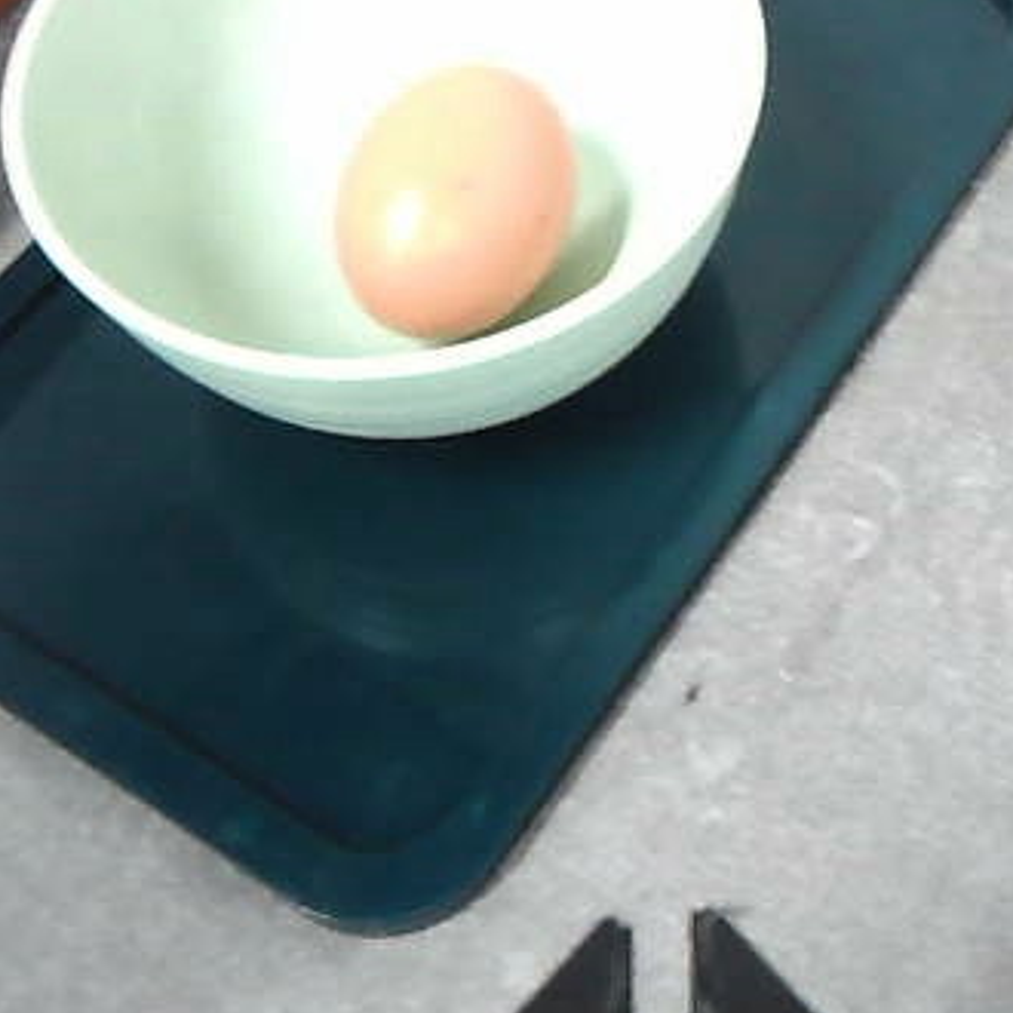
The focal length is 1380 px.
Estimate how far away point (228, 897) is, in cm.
25.0
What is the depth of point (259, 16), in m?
0.29
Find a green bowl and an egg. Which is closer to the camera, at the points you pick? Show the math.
Green bowl: pixel (207, 56), depth ~ 28.3 cm
Egg: pixel (458, 185), depth ~ 25.4 cm
Depths: 25.4 < 28.3
Answer: egg
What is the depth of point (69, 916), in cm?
24.9
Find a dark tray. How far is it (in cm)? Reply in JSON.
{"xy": [342, 649], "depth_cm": 26.5}
